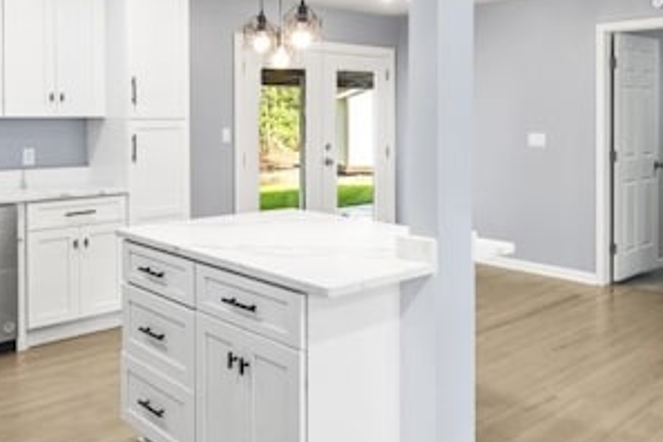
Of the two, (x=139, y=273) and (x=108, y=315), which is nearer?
(x=139, y=273)

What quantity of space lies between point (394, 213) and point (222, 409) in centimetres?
506

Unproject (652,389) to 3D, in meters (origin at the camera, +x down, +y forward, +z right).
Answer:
(0.85, 3.65, 1.65)

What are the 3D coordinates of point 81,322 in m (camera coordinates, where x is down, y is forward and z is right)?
(0.62, 4.78, -1.58)

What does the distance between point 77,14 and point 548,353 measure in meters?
3.67

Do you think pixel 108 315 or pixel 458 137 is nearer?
pixel 458 137

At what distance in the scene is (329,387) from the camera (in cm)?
228

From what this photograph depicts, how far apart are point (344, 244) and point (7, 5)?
118 inches

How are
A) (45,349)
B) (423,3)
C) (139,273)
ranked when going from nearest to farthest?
(423,3) < (139,273) < (45,349)

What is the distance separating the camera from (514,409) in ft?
11.4

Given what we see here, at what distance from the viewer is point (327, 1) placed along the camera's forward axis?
6.24 m

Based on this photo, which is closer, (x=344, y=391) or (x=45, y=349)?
(x=344, y=391)

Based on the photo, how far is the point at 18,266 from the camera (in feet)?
14.5

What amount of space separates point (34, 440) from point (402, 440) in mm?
1737

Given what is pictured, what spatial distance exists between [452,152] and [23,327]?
3212mm

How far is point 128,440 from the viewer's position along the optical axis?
328 cm

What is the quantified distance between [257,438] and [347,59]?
16.3 feet

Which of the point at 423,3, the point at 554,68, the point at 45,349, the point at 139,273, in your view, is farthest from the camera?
the point at 554,68

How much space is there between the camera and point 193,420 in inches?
108

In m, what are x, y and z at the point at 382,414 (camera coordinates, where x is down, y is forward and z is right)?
(0.63, 2.46, 0.18)

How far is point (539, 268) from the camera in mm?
6148

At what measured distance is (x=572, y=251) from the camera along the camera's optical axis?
5.89 metres

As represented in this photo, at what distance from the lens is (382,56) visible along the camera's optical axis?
281 inches
